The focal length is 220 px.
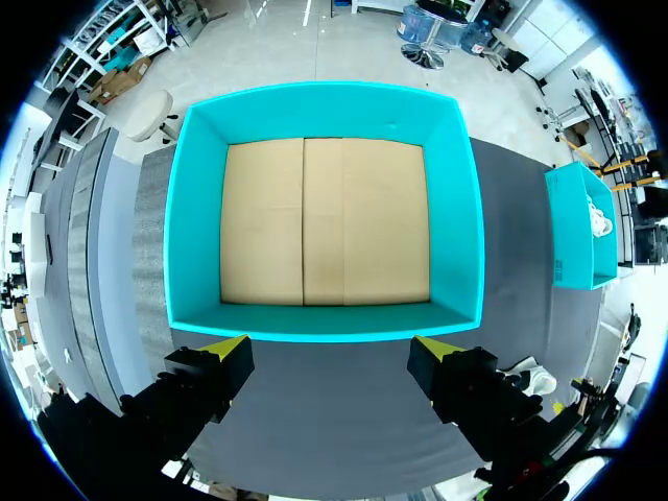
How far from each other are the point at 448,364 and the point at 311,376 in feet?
1.10

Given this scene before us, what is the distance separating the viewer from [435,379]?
0.235ft

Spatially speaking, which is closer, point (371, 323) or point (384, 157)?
point (371, 323)

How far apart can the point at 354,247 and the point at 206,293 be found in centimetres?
24.0

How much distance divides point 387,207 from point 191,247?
0.30m

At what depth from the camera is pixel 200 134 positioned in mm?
245

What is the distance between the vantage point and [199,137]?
24.5 cm

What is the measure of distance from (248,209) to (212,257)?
0.10m

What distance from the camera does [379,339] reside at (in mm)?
209

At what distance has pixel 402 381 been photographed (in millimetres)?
345

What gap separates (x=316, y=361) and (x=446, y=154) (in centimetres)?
38.5

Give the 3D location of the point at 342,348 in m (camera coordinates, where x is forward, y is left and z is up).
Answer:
(0.345, -0.018, -0.153)

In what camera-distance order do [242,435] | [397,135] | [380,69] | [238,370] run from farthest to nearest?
[380,69] > [242,435] > [397,135] > [238,370]

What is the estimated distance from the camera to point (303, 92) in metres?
0.22

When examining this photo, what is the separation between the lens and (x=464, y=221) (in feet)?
0.78

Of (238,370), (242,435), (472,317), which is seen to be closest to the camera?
(238,370)

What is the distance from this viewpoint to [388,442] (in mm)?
345

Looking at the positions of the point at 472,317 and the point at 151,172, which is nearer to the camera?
the point at 472,317

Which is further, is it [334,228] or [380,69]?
[380,69]

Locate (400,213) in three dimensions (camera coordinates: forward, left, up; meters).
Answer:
(0.343, -0.111, 0.069)

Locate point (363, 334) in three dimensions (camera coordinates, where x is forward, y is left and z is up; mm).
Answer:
(208, -31, -78)

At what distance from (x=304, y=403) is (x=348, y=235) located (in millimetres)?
317

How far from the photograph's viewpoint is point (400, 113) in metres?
0.26
